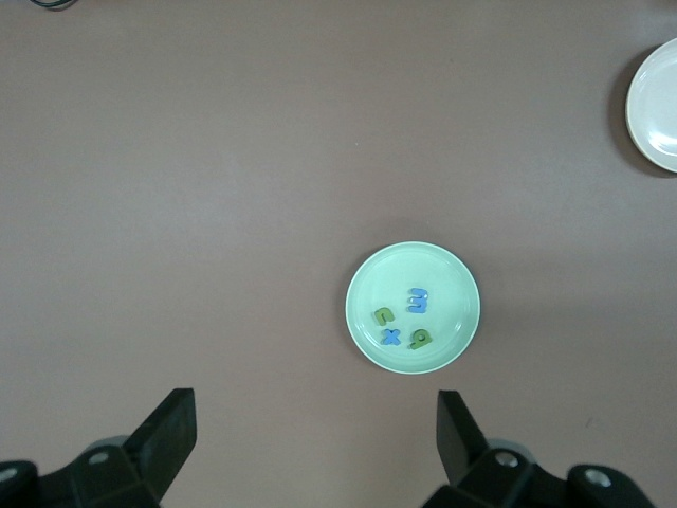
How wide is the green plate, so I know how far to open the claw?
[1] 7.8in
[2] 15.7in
[1] 7.8in
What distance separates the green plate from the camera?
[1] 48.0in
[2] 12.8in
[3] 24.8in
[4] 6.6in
[3] 24.8in
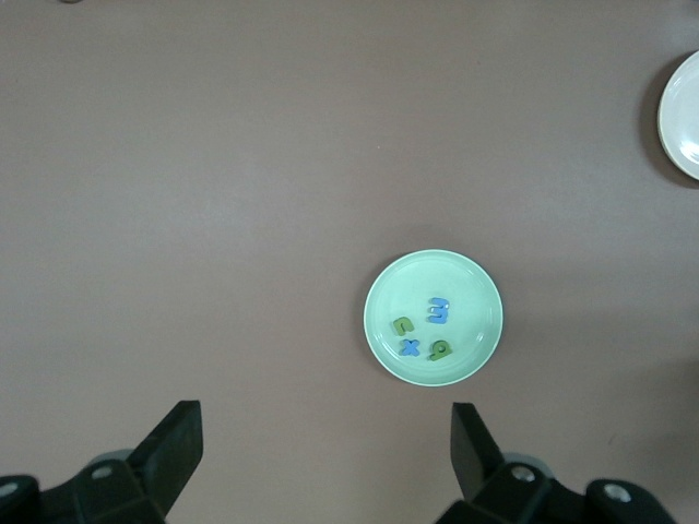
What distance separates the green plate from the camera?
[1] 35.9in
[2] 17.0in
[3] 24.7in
[3] 24.7in
